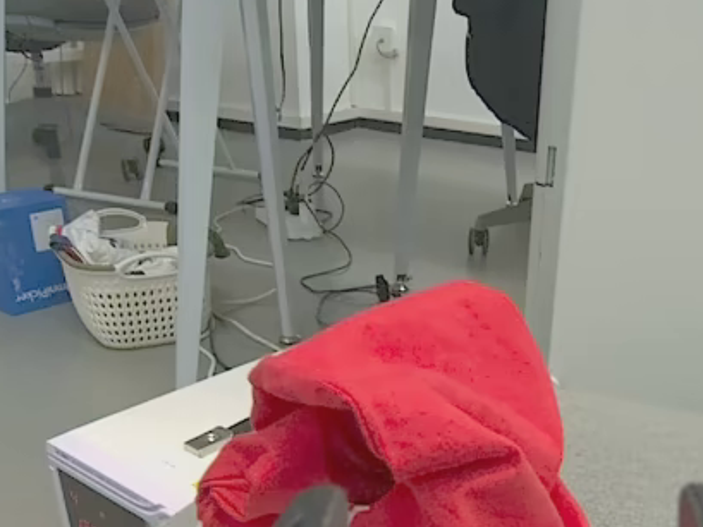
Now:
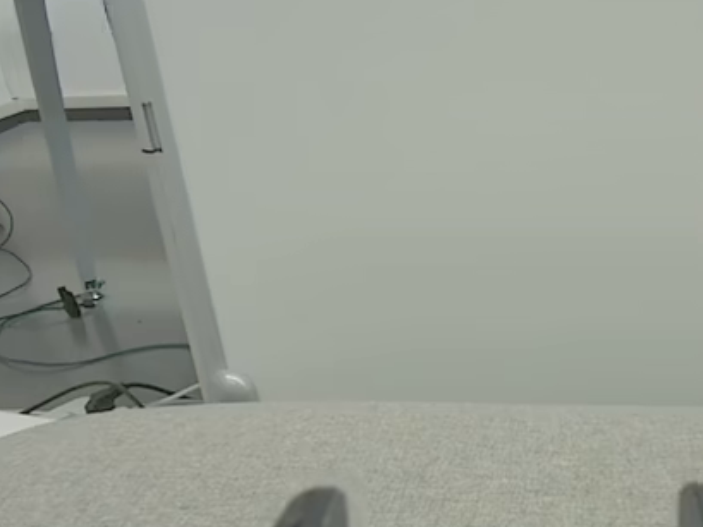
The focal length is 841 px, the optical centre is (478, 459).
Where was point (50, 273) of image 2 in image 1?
[369, 262]
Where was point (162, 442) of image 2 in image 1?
hidden
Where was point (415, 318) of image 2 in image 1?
out of view
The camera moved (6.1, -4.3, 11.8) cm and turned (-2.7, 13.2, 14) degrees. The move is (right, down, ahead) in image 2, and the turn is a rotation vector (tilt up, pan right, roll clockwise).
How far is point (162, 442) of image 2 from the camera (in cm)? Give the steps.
Match in image 1: hidden, so can't triangulate
Depth by eye ≈ 38.6 cm
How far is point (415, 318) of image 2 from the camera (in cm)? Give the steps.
Match in image 1: out of view, so can't triangulate
Depth by eye ≈ 63.3 cm
